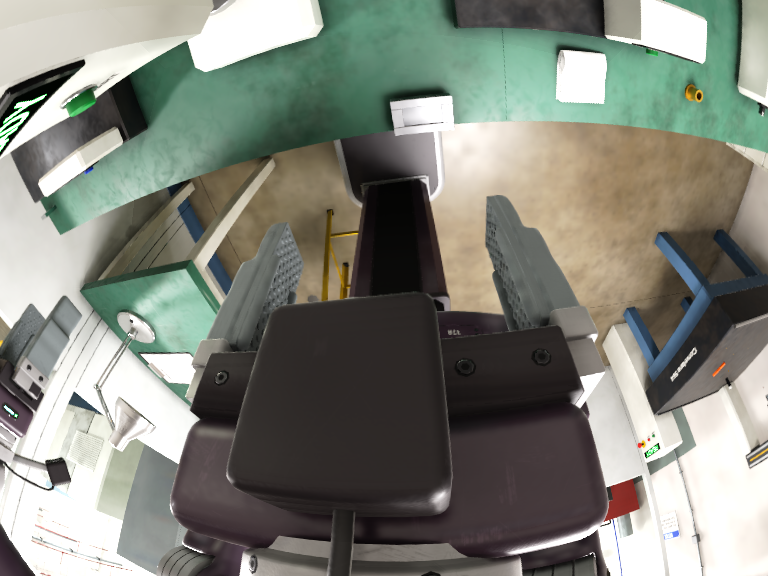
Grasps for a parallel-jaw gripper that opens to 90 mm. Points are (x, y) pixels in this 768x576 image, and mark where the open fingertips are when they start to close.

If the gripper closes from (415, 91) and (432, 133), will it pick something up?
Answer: Yes

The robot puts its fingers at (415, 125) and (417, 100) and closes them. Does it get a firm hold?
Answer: No

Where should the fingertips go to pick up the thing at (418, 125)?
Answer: [[419, 90], [424, 134]]

